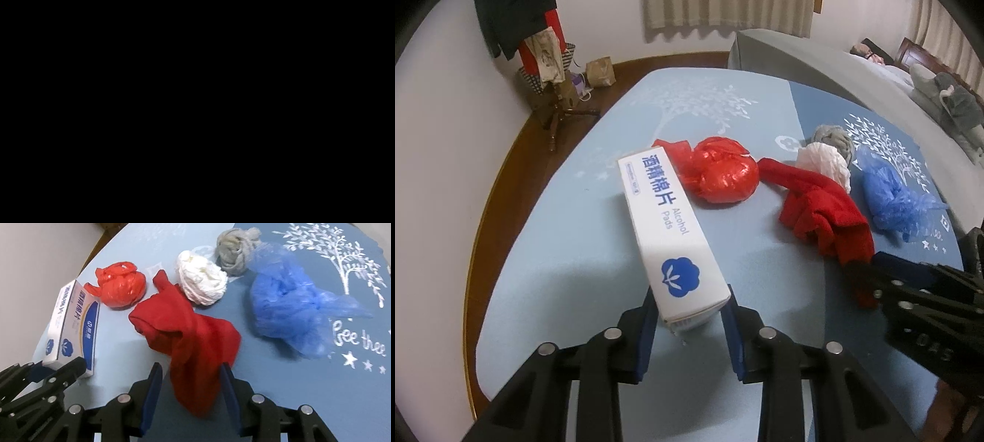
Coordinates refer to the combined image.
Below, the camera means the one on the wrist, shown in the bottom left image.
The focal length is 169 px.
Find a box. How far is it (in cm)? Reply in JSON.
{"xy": [71, 322], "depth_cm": 14.9}
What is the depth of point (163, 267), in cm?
21.7
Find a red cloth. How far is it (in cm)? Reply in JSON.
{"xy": [190, 333], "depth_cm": 11.7}
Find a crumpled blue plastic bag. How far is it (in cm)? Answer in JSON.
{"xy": [286, 308], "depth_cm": 10.2}
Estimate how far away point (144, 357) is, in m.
0.16
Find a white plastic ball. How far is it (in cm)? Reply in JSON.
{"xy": [204, 281], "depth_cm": 13.9}
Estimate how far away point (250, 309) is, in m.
0.16
